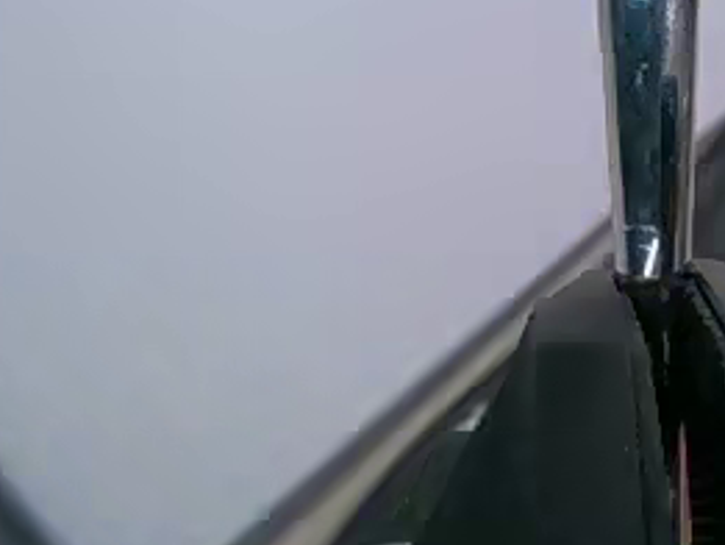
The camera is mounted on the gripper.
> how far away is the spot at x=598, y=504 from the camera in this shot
Depth: 2.6in.
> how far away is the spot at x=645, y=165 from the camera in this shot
Depth: 3.8in.
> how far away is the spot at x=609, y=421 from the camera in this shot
Depth: 2.8in.
